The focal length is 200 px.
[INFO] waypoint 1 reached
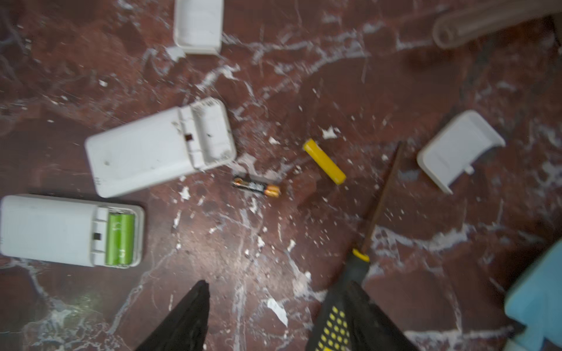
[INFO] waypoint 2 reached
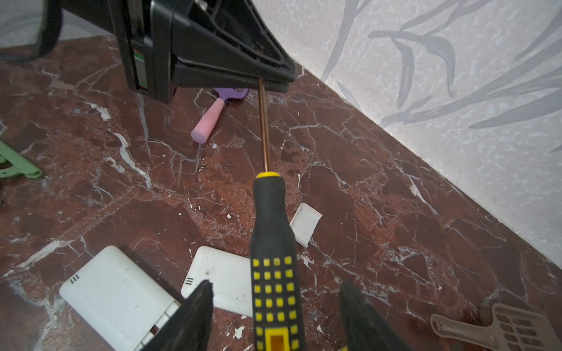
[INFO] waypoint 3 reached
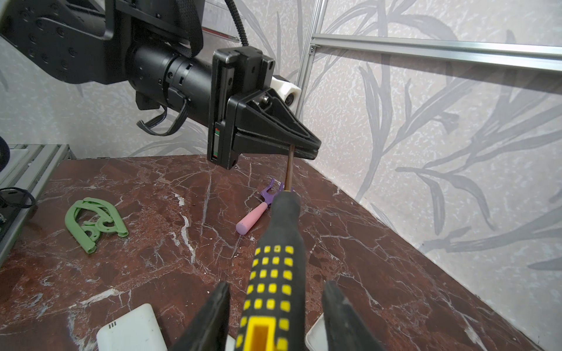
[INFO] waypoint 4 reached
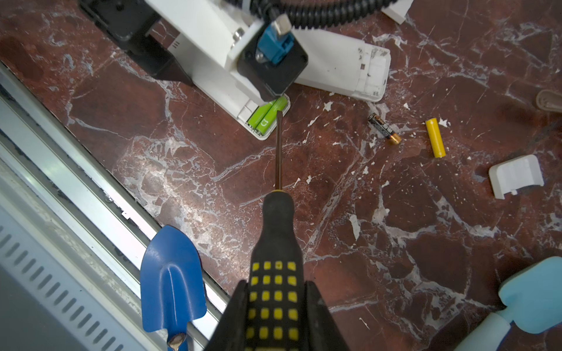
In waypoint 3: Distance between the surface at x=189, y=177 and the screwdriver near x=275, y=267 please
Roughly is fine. roughly 50 cm
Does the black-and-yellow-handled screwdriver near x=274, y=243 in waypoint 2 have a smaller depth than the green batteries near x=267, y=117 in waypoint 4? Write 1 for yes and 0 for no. 1
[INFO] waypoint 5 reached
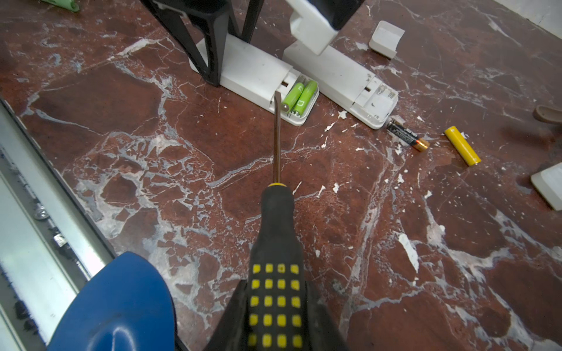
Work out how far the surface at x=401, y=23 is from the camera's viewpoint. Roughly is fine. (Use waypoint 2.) roughly 41 cm
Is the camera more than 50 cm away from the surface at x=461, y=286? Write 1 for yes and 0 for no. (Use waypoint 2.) 0
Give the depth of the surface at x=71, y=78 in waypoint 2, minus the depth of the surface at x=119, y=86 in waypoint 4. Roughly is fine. 14 cm
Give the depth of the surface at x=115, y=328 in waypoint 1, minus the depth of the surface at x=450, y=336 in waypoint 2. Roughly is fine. -5 cm
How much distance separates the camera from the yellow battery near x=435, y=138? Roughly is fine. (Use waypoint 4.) roughly 23 cm
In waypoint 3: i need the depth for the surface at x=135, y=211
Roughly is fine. roughly 40 cm
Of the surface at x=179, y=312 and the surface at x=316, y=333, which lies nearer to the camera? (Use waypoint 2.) the surface at x=179, y=312
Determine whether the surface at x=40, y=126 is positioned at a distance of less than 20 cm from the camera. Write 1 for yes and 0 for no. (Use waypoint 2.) 0
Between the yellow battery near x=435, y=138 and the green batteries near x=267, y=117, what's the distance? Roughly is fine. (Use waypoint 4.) roughly 20 cm
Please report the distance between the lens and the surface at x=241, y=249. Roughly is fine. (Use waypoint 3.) roughly 37 cm
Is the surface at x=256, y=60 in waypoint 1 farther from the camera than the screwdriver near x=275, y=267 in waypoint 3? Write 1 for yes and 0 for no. 1
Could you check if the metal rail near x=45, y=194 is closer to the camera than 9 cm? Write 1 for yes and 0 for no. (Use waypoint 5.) 0
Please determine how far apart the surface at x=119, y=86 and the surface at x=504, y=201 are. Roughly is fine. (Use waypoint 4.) roughly 47 cm
